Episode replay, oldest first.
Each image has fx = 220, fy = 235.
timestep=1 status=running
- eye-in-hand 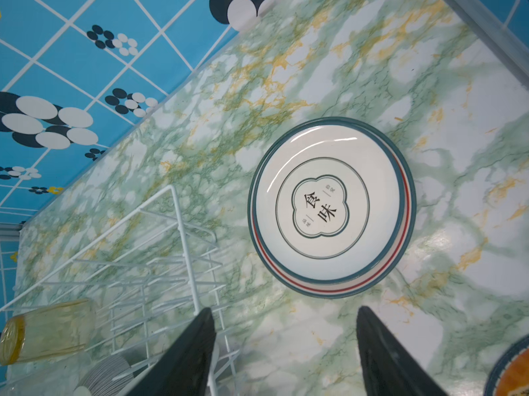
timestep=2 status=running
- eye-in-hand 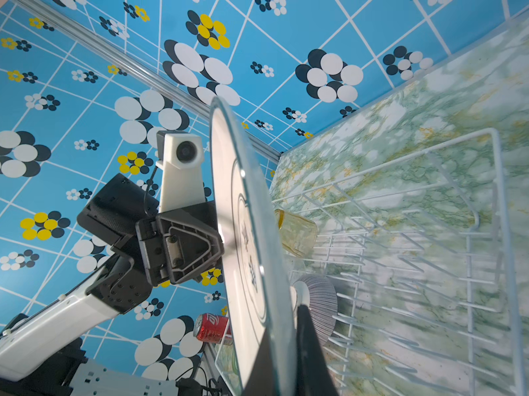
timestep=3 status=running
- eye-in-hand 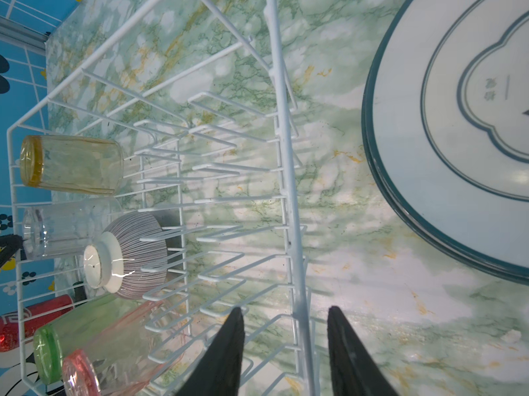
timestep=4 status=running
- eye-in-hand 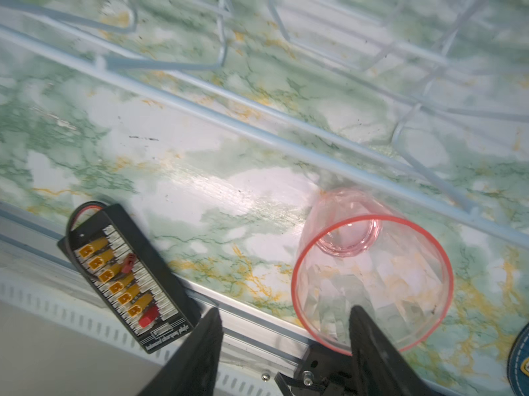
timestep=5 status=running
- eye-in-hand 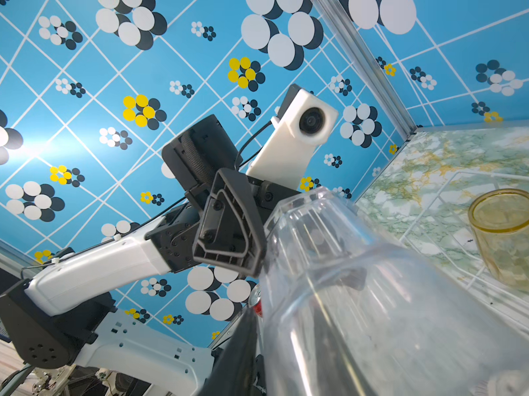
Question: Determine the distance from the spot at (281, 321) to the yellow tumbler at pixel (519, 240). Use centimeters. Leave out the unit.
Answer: 29.9

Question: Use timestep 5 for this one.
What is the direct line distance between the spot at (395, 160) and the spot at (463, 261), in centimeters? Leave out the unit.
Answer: 36.5

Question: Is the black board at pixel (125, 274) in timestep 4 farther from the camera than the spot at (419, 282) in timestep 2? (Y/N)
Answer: N

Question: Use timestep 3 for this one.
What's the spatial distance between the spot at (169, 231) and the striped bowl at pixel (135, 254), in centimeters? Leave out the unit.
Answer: 4.7

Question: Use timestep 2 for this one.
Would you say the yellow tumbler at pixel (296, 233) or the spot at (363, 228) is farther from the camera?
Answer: yellow tumbler at pixel (296, 233)

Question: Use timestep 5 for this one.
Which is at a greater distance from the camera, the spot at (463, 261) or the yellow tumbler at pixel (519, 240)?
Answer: spot at (463, 261)

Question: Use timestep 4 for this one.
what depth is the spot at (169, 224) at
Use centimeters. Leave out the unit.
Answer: 23.2

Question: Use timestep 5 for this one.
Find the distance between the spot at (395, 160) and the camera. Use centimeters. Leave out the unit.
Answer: 62.5

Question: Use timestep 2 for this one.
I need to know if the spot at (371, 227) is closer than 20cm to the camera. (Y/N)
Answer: N

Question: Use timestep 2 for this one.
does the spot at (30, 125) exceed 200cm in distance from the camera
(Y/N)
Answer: N

